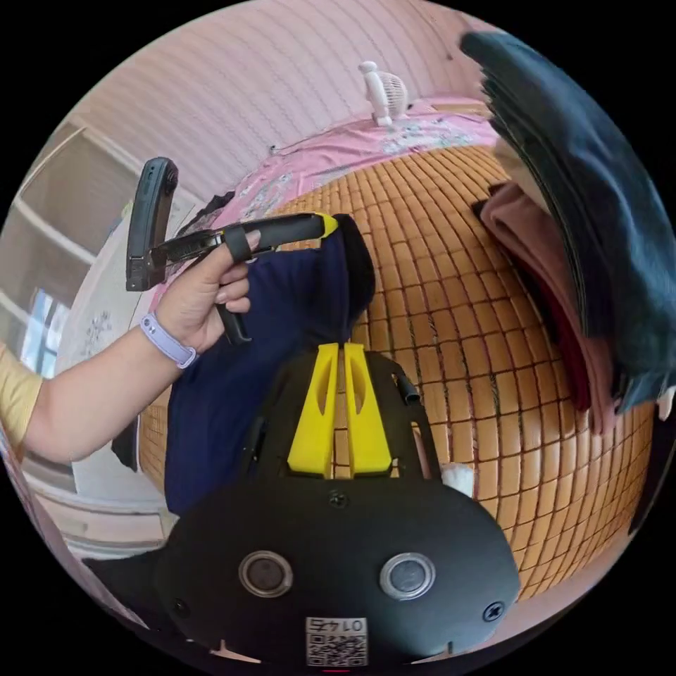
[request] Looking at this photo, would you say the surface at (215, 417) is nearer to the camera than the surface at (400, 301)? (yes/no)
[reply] no
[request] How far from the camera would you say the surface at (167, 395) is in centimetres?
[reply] 41.8 centimetres
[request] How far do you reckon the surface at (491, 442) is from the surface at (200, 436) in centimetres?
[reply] 44.0 centimetres
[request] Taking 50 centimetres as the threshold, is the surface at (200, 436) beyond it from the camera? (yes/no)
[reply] no
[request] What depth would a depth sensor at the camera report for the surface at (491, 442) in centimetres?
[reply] 13.4 centimetres
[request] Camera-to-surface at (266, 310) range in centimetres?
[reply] 31.1 centimetres
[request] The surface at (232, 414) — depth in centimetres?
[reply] 27.5 centimetres
